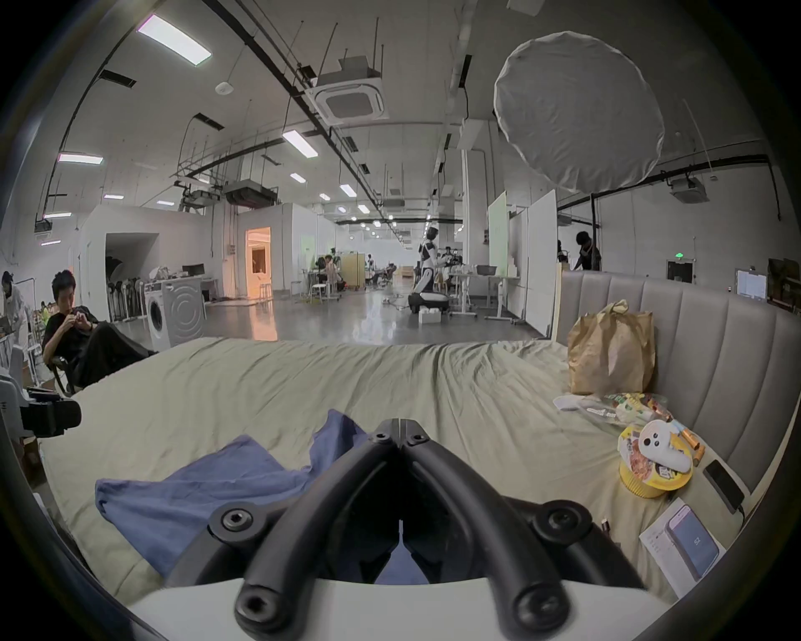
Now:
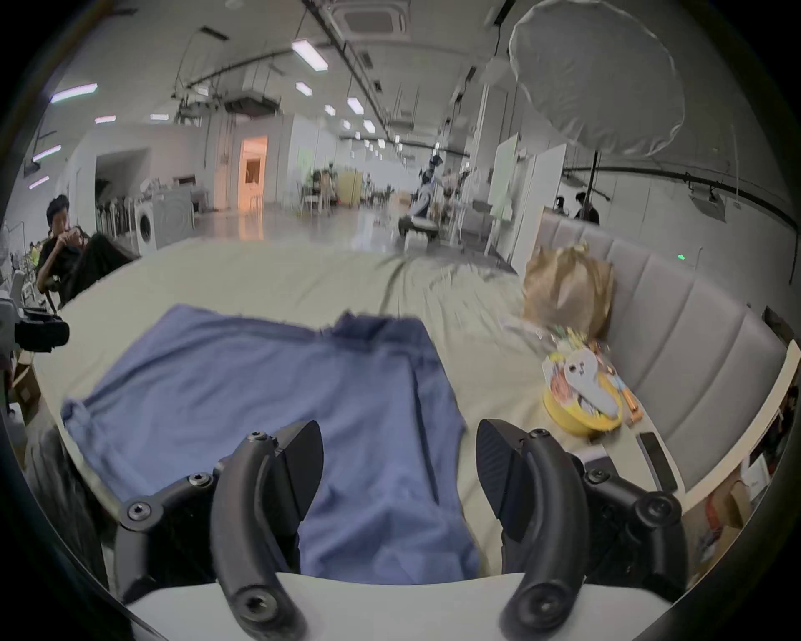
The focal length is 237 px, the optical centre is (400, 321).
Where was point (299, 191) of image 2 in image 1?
[306, 278]
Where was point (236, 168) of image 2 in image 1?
[243, 258]
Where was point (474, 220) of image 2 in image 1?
[480, 284]
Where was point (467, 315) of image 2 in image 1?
[523, 407]
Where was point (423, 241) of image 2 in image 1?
[436, 315]
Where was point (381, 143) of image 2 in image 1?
[376, 223]
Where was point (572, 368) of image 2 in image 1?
[647, 441]
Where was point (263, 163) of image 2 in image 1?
[268, 253]
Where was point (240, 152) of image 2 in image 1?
[245, 243]
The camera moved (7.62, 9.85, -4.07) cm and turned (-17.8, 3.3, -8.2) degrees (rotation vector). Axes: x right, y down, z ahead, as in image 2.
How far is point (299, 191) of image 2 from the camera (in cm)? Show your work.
Match in image 1: (306, 278)
Lens distortion: too large to triangulate
Depth by eye ~ 575.2 cm
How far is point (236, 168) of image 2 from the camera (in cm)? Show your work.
Match in image 1: (243, 258)
Lens distortion: too large to triangulate
Depth by eye ~ 497.1 cm
